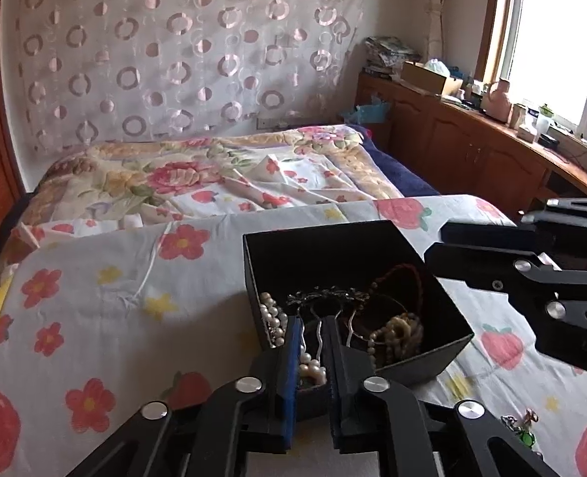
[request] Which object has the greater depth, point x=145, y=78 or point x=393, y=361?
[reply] point x=145, y=78
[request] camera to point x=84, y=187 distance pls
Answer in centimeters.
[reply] 84.6 cm
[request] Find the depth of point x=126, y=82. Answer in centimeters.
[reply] 149.0 cm
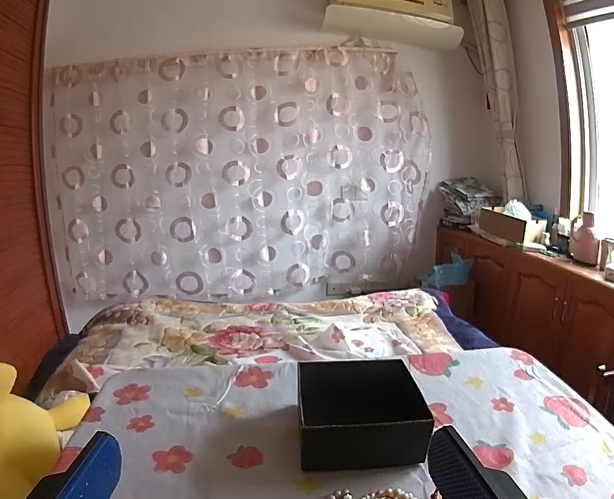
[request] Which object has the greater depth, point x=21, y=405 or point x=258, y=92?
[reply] point x=258, y=92
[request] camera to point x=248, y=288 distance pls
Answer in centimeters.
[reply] 227.4 cm
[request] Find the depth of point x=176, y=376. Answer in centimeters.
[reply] 49.9 cm
